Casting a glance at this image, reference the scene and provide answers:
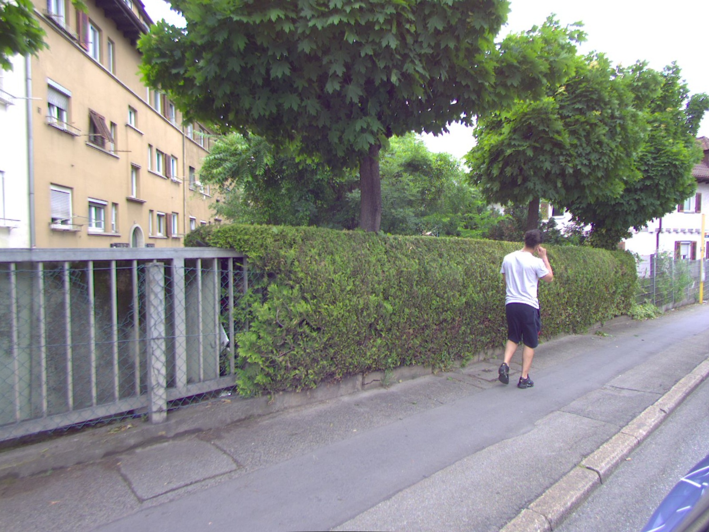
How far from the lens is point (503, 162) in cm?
718

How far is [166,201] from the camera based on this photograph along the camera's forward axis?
73.5ft

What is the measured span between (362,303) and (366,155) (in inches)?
62.7

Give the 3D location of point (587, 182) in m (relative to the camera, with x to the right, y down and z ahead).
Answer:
(3.86, -1.32, 7.39)

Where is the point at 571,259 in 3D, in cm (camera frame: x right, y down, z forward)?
(379, -11, 782)

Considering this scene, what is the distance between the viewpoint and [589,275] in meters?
8.26

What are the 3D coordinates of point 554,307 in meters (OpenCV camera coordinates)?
(3.30, 0.66, 7.37)

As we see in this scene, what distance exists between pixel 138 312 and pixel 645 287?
14.7m

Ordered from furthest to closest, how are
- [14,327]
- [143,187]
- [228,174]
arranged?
[143,187] > [228,174] > [14,327]

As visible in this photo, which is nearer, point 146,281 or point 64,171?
point 146,281

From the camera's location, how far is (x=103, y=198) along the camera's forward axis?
15782 mm

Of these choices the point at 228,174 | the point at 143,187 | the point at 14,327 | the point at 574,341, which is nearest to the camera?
the point at 14,327

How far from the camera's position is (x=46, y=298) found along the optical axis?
2685 mm

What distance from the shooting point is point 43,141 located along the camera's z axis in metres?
12.2

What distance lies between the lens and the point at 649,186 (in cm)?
975

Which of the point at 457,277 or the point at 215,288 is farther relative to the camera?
the point at 457,277

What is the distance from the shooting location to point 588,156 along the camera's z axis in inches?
274

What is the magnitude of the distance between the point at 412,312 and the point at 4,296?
11.6 feet

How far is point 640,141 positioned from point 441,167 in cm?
536

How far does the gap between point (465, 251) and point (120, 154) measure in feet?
53.0

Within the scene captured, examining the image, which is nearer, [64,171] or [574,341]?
[574,341]

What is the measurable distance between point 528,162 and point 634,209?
4.61m

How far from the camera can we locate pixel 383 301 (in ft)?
14.6
